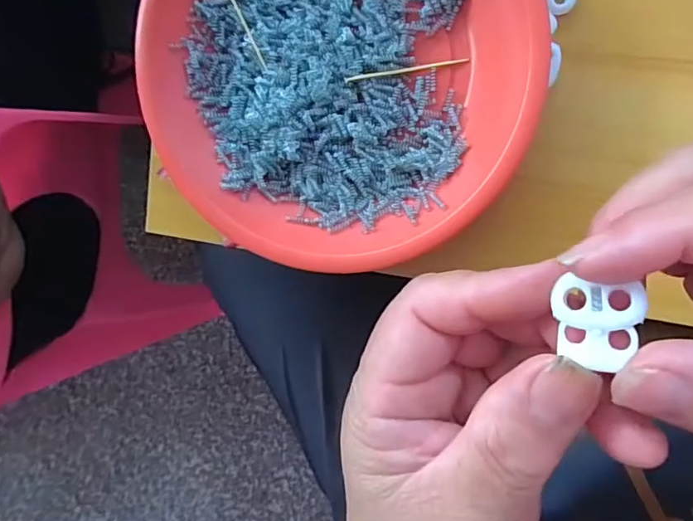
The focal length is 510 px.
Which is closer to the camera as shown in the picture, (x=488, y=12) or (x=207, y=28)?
(x=488, y=12)

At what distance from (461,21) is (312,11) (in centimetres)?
7.2

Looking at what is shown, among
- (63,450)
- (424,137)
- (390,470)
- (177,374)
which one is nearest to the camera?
(390,470)

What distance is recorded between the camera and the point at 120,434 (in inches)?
42.70

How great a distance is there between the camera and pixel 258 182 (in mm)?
266

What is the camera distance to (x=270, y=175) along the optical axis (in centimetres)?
26.6

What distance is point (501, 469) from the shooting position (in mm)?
125

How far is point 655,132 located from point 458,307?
0.157 metres

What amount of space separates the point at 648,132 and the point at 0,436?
4.332 ft

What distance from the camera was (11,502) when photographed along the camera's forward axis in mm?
1222

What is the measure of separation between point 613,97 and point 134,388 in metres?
1.021

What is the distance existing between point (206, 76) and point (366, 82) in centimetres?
8.5

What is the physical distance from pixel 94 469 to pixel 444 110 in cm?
112.4

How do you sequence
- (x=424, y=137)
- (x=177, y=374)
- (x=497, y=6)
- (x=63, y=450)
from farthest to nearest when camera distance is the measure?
(x=63, y=450) → (x=177, y=374) → (x=424, y=137) → (x=497, y=6)

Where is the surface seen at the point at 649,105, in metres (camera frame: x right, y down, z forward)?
(0.142, -0.072, 0.212)

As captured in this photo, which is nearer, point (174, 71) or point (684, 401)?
point (684, 401)

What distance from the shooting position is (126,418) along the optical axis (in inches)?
42.21

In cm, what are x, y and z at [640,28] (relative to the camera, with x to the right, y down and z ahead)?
(13.4, -10.6, 20.4)

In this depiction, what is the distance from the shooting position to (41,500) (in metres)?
1.189

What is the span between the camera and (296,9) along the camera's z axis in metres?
0.243

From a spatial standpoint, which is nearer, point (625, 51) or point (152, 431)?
point (625, 51)

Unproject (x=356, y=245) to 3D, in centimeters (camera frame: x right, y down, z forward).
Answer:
(0.6, -0.9, 24.9)

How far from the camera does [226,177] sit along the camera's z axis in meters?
0.266
